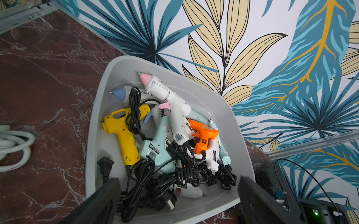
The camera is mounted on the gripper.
### Which side would I find the pink nozzle seen at (145, 79) on relative to my fingers, left or right?
left

### Which side would I find the pale green glue gun seen at (159, 139) on relative to my fingers, left or right?
left

### Which side would I find the yellow glue gun seen at (120, 132) on relative to my fingers, left or right?
left

### Which side would I find the orange glue gun seen at (203, 136) on relative to my fingers, left or right?
right

### Question for the scene: gripper goes 34 cm ahead in its facing direction — is the yellow glue gun seen at (120, 132) still beyond it?
No

### Still short of the orange glue gun seen at (203, 136) after the jaws advance 10 cm straight ahead?
Yes

### For pointing straight at the pink nozzle seen at (145, 79), is the needed shift up or down in the camera frame?
up

